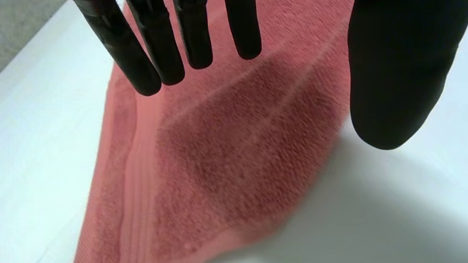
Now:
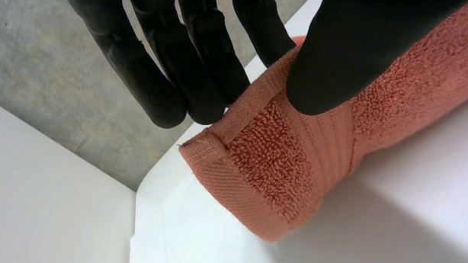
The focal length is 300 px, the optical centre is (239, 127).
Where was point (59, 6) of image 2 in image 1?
out of view
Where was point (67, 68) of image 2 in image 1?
out of view
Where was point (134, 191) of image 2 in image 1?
out of view
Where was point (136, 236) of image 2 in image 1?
out of view
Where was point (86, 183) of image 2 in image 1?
out of view
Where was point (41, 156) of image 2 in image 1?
out of view
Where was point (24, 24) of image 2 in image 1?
out of view
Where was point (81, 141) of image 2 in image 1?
out of view
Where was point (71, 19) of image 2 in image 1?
out of view
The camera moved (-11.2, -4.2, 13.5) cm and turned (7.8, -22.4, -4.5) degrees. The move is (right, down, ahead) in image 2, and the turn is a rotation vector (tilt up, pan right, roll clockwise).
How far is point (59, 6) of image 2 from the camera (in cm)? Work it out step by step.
Match in image 1: out of view, so can't triangulate
Depth ≈ 49.0 cm
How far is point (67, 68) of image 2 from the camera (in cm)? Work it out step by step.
Match in image 1: out of view, so can't triangulate
Depth ≈ 52.3 cm
